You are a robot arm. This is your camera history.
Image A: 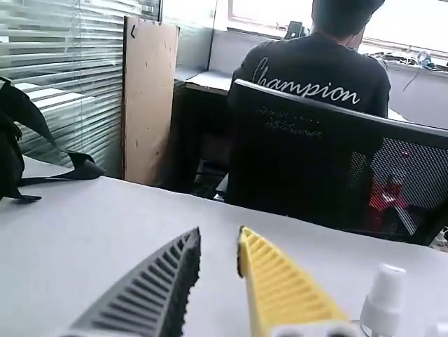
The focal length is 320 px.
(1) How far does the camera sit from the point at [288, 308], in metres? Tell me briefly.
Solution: Roughly 0.09m.
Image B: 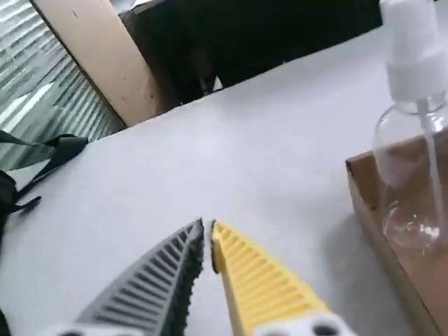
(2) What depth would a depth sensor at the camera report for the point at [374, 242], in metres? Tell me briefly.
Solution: Roughly 0.20m from the viewpoint.
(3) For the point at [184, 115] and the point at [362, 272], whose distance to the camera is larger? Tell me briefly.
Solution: The more distant is the point at [184, 115].
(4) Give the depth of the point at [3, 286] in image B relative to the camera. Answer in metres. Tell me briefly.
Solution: 0.34m or so.
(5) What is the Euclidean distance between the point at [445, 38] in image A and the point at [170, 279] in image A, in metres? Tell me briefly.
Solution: My estimate is 2.46m.
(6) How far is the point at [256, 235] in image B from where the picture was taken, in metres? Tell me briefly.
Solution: Its depth is about 0.25m.
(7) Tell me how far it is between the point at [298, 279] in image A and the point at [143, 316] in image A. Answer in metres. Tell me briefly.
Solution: It's about 0.05m.
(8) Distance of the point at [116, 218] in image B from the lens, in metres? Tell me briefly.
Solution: Estimated at 0.34m.
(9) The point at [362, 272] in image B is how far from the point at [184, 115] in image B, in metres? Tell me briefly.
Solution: 0.32m
